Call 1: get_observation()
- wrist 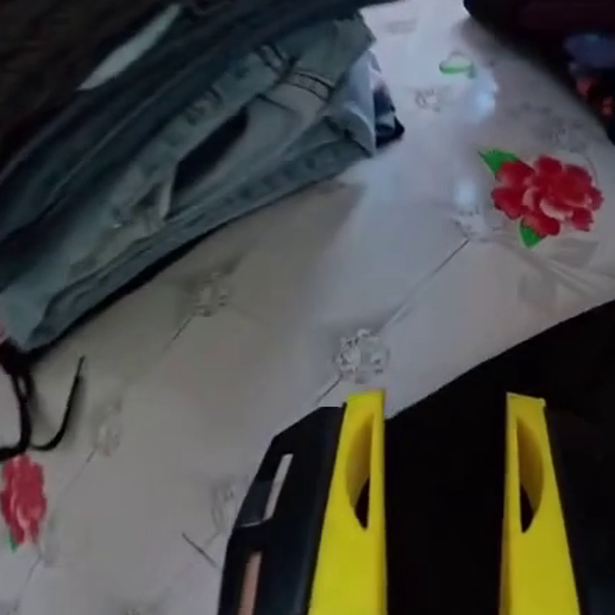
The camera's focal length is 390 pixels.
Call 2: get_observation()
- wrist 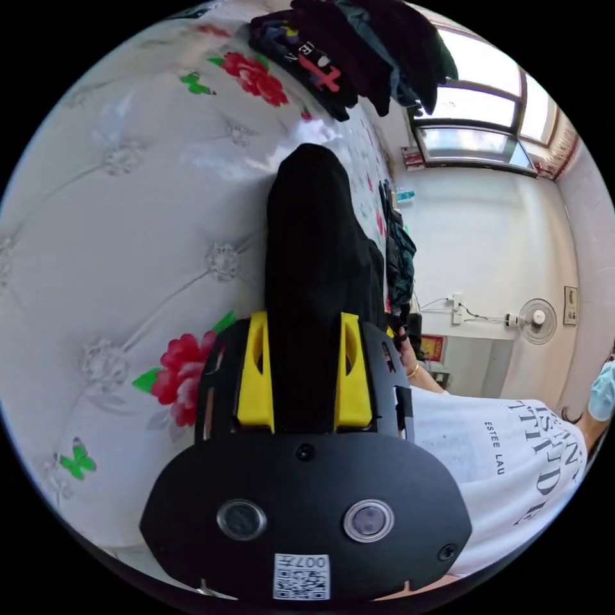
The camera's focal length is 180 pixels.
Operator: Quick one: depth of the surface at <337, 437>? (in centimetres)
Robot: 5.0
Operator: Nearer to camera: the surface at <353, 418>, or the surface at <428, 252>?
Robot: surface at <353, 418>
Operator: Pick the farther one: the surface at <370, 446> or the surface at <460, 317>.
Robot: surface at <460, 317>
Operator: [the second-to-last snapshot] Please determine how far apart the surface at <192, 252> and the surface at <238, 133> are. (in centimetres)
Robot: 12.8
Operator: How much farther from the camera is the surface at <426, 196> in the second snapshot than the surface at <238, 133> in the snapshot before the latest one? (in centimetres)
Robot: 154.5
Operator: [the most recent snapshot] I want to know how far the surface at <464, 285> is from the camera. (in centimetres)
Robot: 171.4
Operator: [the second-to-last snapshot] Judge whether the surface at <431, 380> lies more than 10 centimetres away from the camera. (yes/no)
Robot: yes
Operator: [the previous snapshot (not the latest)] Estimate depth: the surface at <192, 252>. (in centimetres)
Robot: 36.7
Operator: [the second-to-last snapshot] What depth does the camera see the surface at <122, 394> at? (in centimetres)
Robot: 33.2
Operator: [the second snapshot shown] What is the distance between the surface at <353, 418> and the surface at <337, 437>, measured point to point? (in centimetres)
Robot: 1.4
